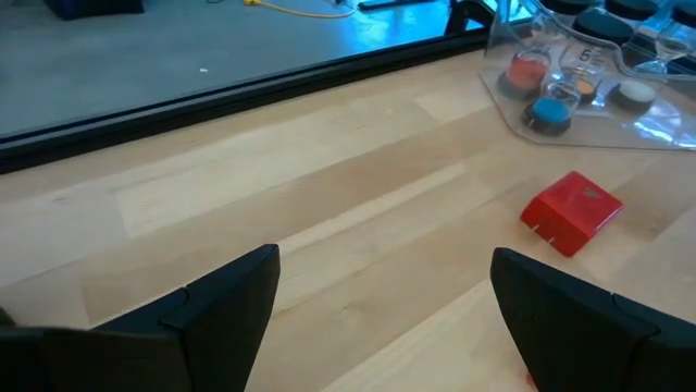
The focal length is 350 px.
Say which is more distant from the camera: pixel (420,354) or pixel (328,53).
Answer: Pixel (328,53)
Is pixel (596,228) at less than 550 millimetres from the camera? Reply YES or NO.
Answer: YES
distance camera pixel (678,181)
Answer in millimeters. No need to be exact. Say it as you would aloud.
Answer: Three hundred twenty-eight millimetres
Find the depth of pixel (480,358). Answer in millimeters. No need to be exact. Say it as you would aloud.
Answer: Two hundred two millimetres
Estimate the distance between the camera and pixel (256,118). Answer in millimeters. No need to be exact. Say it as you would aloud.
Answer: Three hundred twenty-two millimetres
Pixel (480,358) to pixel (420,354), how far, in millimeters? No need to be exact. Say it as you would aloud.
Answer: Thirty-five millimetres
